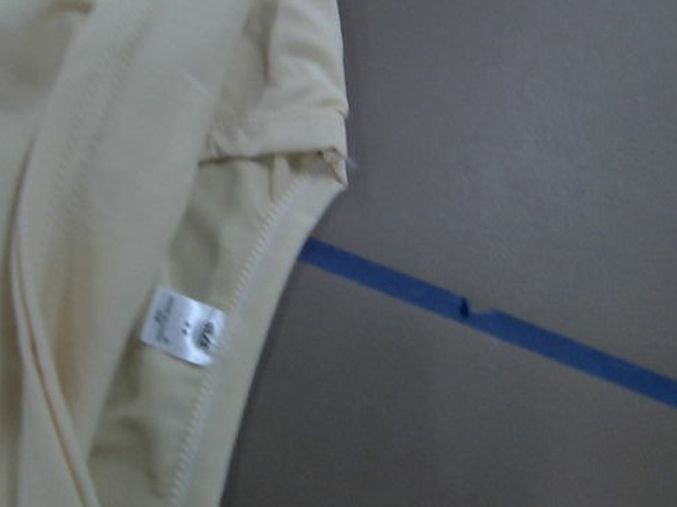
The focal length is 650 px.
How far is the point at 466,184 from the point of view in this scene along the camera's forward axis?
0.899 feet

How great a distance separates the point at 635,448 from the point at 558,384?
3.6cm

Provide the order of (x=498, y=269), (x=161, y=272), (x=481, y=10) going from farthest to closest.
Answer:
(x=481, y=10) → (x=498, y=269) → (x=161, y=272)

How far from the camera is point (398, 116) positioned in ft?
0.92

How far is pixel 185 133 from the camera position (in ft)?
0.76

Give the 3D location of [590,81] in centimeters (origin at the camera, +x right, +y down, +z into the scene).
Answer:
(11.4, -7.8, 30.0)

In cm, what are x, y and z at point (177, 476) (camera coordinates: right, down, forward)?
(-5.4, 7.5, 21.6)

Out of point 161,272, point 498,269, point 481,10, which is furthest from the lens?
point 481,10

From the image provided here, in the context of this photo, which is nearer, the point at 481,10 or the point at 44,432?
the point at 44,432

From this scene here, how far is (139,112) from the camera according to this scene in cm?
23.0

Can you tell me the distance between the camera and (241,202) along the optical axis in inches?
9.50

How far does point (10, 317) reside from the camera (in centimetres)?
22.0

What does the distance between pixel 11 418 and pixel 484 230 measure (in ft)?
0.62

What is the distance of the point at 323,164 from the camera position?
0.825 ft

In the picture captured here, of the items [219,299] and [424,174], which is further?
[424,174]

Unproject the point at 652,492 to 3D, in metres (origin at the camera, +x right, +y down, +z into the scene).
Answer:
(0.115, 0.087, 0.244)

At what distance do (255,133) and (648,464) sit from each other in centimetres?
19.1

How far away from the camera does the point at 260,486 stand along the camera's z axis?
8.89 inches

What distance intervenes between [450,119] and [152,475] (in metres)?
0.19

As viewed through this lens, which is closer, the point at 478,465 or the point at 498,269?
the point at 478,465

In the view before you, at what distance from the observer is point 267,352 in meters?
0.24

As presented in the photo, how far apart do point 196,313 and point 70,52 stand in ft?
0.35

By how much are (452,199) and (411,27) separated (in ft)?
0.28
